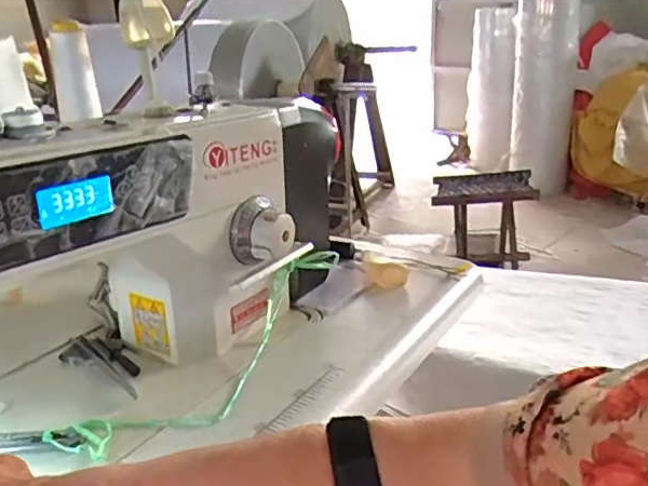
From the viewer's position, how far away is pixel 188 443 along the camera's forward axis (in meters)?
0.451

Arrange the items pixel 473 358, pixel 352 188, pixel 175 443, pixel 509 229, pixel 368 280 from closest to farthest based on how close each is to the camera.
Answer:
pixel 175 443
pixel 368 280
pixel 473 358
pixel 509 229
pixel 352 188

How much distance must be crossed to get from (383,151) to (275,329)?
5.570 ft

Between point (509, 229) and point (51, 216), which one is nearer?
point (51, 216)

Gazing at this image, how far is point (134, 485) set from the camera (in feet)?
0.992

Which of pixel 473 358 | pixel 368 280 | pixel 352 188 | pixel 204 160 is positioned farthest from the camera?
pixel 352 188

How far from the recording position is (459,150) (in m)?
2.004

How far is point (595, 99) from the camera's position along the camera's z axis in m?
1.553

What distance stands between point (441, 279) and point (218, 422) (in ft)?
1.002

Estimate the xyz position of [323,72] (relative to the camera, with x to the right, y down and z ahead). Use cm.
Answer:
(-0.1, -44.3, 163.5)

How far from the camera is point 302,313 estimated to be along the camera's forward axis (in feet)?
2.054

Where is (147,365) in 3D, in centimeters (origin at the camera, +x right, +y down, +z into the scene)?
(-15.6, 10.8, 55.6)

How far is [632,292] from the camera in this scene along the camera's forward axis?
3.134 ft

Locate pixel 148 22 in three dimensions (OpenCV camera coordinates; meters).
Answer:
(-0.208, -0.262, 0.747)

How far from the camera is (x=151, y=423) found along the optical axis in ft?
1.560

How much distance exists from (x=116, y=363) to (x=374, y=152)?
177.1cm

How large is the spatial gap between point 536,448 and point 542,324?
2.241ft

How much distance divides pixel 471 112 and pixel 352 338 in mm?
1387

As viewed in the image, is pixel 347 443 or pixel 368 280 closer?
pixel 347 443

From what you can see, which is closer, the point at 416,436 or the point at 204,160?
the point at 416,436

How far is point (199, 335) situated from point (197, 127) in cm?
18.0

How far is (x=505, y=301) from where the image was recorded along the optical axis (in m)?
0.973

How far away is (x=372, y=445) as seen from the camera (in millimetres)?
295
